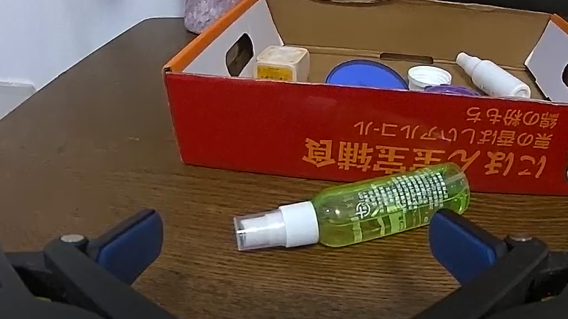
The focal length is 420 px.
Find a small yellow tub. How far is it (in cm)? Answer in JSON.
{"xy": [281, 63], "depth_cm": 35.4}
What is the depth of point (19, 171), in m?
0.27
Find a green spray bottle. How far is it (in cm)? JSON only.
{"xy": [356, 209], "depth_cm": 20.3}
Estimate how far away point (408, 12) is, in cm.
42.3
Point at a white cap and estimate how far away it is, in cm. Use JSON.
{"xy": [429, 77], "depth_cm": 36.4}
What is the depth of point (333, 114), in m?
0.24
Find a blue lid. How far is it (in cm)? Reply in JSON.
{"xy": [364, 74], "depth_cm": 32.2}
